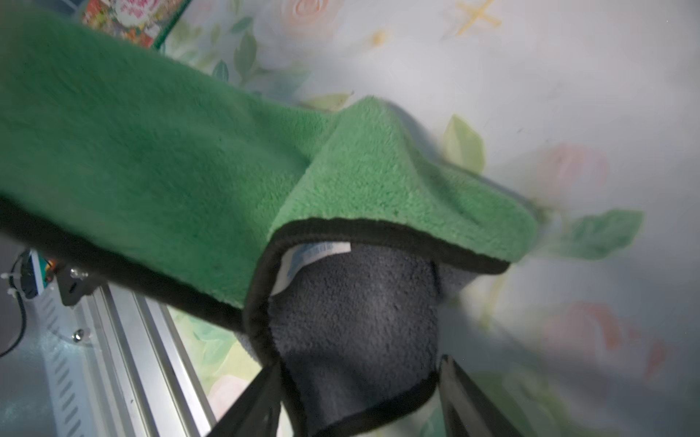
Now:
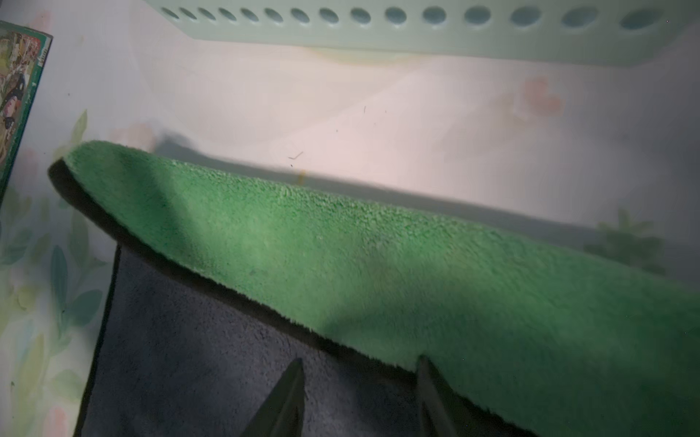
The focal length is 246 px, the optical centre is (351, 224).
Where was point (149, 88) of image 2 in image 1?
out of view
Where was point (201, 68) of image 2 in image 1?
out of view
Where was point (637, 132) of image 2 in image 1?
out of view
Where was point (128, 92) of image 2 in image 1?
out of view
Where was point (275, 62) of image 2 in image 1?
out of view
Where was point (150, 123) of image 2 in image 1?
out of view
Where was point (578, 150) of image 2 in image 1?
out of view
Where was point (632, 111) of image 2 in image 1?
out of view
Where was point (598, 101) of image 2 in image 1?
out of view
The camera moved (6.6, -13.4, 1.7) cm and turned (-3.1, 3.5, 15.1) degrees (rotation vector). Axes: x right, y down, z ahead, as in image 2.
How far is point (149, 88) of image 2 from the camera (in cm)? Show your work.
In image 1: out of view, so can't triangulate
Depth by eye ≈ 17.6 cm
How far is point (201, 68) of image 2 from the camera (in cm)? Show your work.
In image 1: out of view, so can't triangulate
Depth by eye ≈ 16.0 cm
